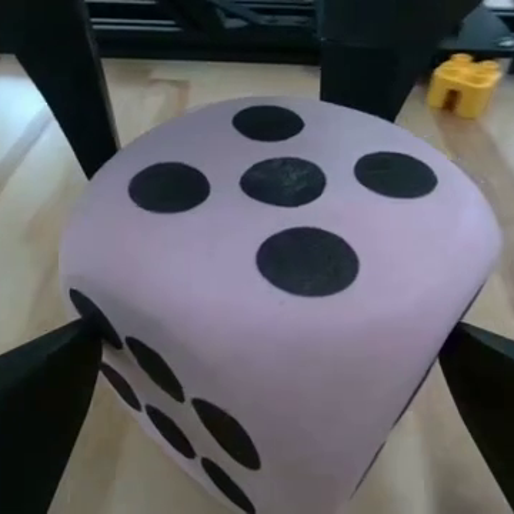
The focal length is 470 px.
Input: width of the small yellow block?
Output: Approximately 3.4 cm.
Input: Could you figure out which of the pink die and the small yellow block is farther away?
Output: The farther one is the small yellow block.
